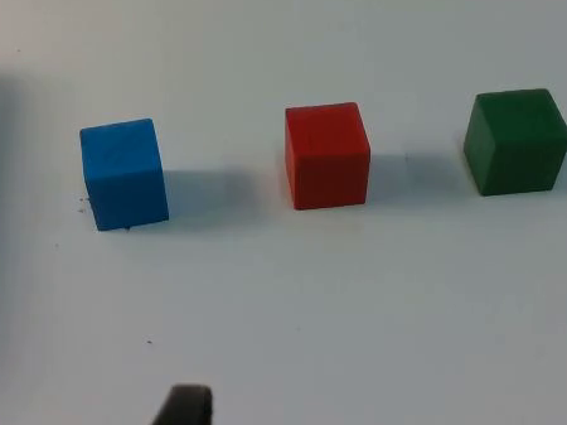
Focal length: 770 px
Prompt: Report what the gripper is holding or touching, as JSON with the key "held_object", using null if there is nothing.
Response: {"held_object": null}

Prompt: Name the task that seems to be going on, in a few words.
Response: Possibly picking up or arranging blocks

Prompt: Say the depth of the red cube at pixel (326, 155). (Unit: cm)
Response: approximately 49.5 centimeters

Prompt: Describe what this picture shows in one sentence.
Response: A blue, a red and a green cube sit spaced out in a row on a pale surface, with a blurry dark shape at the bottom edge.

